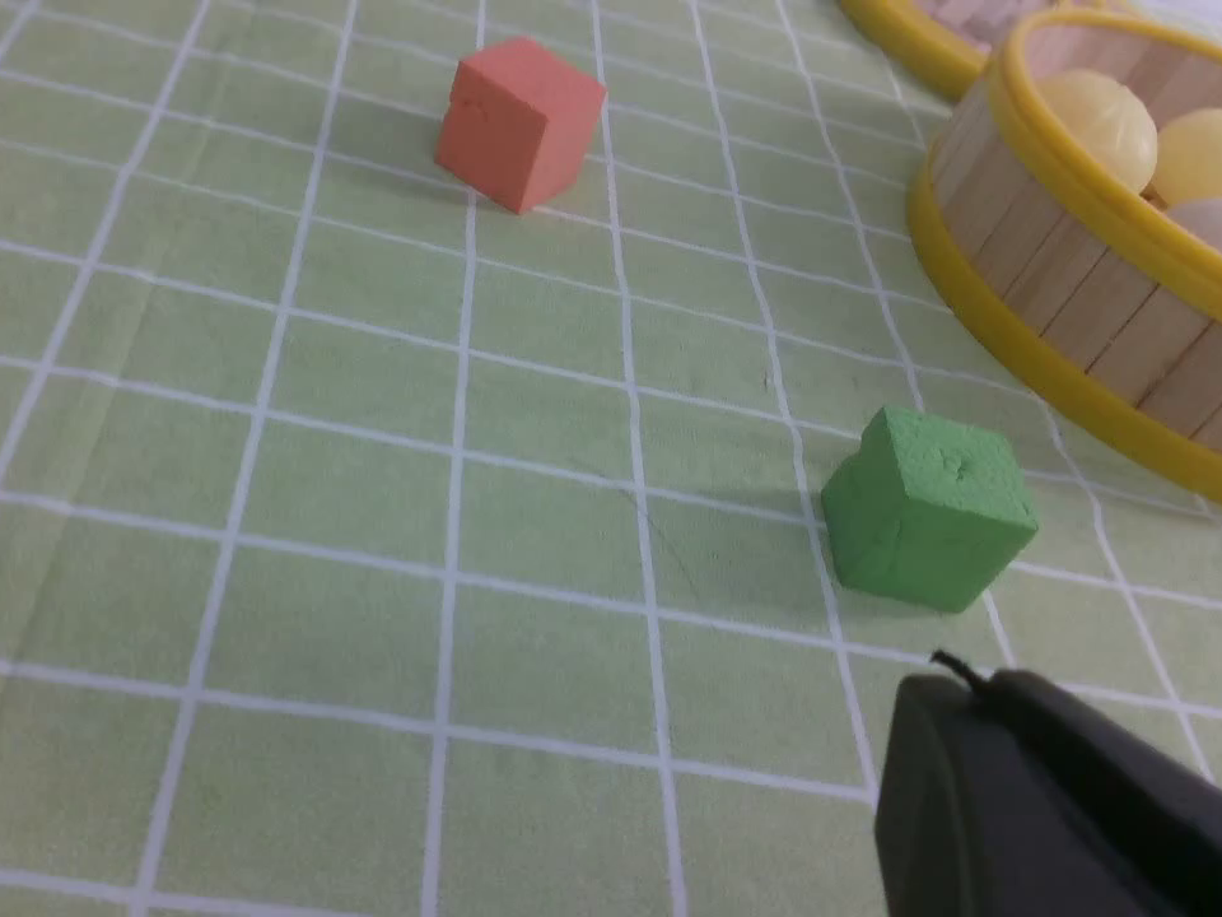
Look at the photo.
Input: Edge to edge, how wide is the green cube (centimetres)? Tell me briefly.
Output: About 5.1 cm, judging by the image.
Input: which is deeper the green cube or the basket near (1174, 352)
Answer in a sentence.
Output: The basket is further away.
